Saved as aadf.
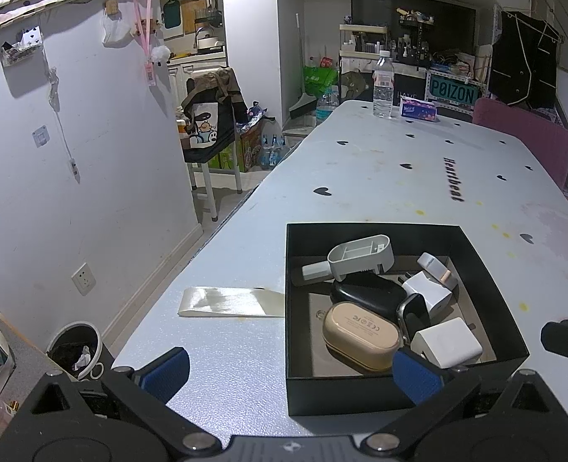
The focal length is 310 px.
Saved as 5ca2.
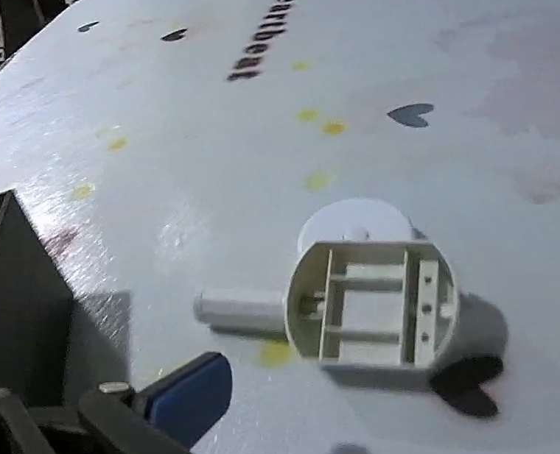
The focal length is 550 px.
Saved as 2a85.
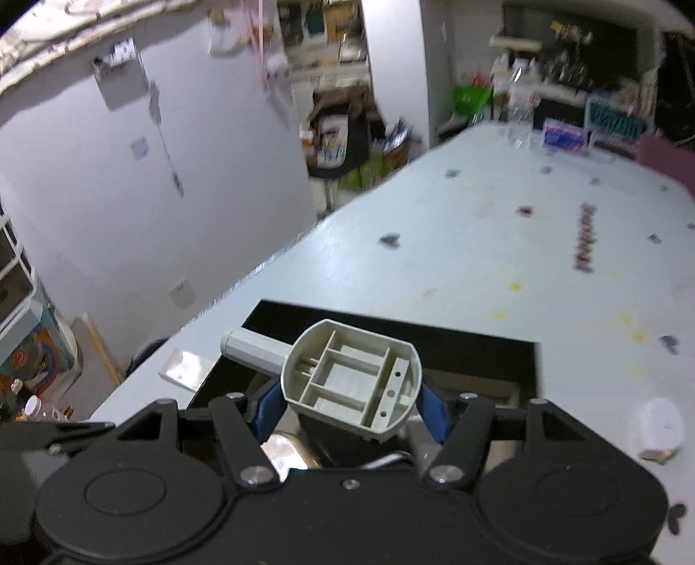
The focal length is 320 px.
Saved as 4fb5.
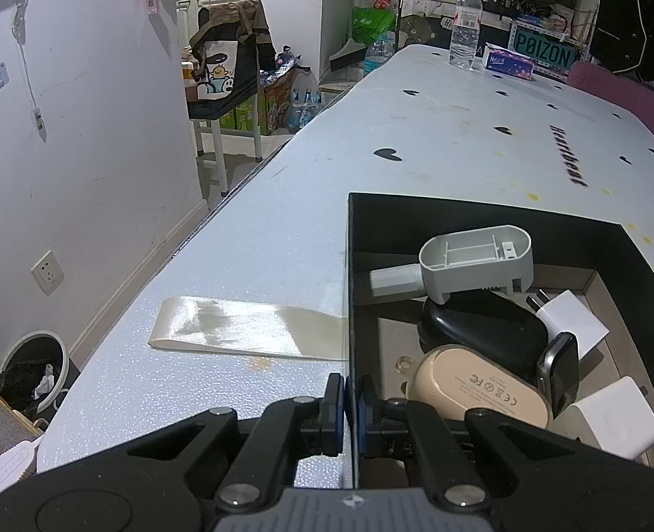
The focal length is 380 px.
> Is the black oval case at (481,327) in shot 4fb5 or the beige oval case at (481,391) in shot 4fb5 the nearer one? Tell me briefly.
Should be the beige oval case.
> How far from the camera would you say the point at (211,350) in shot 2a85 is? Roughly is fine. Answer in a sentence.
That's 29 centimeters.
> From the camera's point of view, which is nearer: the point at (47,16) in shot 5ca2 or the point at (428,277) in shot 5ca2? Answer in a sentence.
I'd say the point at (428,277) in shot 5ca2.
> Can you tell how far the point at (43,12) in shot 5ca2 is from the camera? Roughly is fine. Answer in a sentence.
The point at (43,12) in shot 5ca2 sits about 152 centimeters away.
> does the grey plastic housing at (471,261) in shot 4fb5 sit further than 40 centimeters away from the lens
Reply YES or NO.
NO
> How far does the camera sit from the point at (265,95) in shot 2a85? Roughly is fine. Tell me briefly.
100 centimeters.
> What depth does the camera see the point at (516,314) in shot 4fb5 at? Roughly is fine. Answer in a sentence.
That's 20 centimeters.
